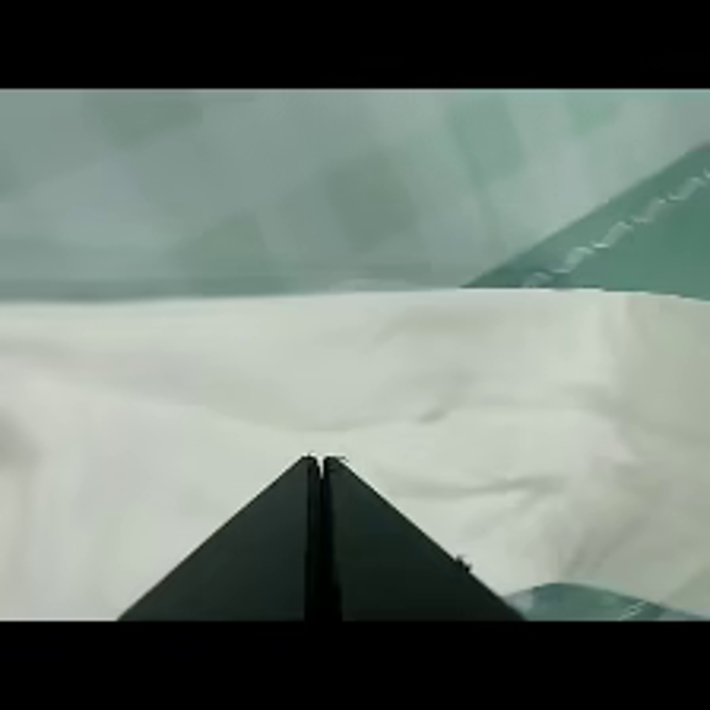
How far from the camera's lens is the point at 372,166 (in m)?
0.353

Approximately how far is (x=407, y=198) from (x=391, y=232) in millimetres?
19

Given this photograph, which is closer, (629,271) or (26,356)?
(26,356)

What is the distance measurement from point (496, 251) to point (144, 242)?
18.3 centimetres

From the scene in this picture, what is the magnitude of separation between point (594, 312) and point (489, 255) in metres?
0.084

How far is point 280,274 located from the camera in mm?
340

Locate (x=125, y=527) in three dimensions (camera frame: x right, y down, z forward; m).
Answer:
(-0.089, 0.069, 0.329)

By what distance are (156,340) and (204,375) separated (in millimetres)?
26

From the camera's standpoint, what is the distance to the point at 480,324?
0.397 m

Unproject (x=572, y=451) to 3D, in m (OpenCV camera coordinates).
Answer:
(0.138, 0.049, 0.437)

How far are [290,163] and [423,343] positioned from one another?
0.112m

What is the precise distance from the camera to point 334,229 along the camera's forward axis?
1.145ft

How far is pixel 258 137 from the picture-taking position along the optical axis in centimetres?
32.3

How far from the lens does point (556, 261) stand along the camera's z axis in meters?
0.415

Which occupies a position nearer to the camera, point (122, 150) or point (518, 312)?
point (122, 150)

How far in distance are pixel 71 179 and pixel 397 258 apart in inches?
6.04

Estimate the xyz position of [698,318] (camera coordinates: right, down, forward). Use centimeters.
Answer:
(22.6, -3.0, 46.7)

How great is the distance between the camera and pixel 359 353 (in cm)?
36.5

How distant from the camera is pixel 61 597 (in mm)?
321

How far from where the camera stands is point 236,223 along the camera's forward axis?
1.066 feet

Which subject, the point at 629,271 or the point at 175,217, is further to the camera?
the point at 629,271
